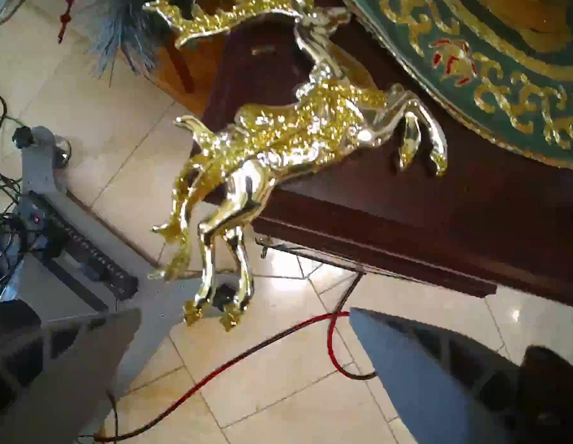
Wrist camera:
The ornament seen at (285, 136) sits 120 millimetres from the camera.
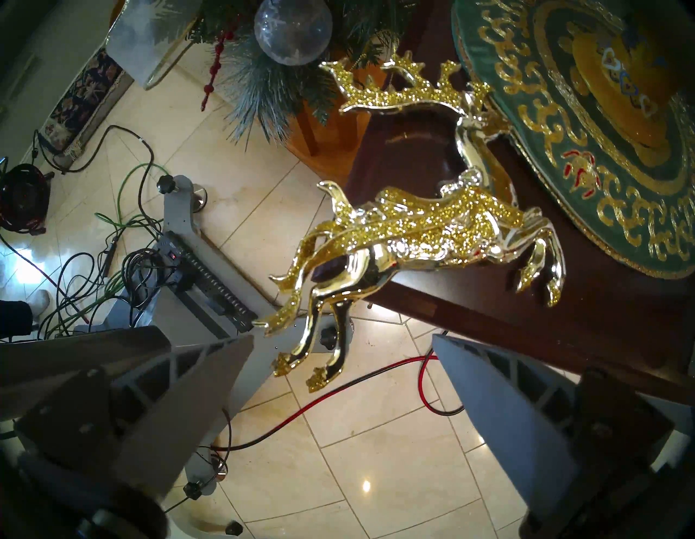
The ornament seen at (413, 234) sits 100 millimetres from the camera.
